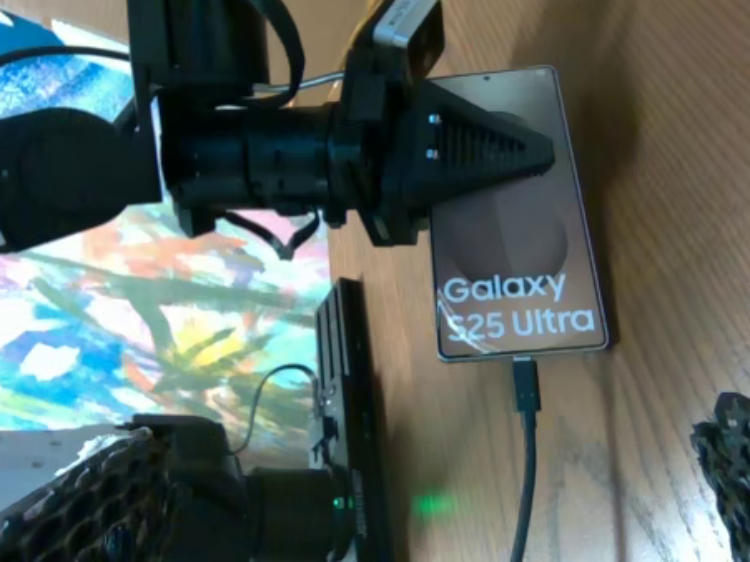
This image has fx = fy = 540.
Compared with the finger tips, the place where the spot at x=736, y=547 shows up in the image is lower.
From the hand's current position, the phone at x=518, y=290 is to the right.
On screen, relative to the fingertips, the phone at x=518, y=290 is higher.
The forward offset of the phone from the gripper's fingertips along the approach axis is 15.0 cm.
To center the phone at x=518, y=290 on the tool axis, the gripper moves 4.6 cm right and 4.5 cm down.
